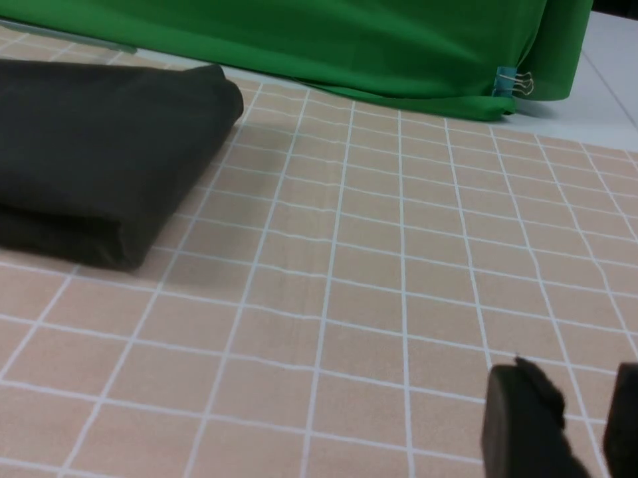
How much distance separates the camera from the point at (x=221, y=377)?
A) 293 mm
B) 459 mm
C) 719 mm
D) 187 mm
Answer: A
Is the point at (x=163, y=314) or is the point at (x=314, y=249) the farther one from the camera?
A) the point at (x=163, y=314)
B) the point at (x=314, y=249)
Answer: B
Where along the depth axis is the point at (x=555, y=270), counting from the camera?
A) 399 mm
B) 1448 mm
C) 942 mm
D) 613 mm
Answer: A
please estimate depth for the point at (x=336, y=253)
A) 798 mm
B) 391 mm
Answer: B
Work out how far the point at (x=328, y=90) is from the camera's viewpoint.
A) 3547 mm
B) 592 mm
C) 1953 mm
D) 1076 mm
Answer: B
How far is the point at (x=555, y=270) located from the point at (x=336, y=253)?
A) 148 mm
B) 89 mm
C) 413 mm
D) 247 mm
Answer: A
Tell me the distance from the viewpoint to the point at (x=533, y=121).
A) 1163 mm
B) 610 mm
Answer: B
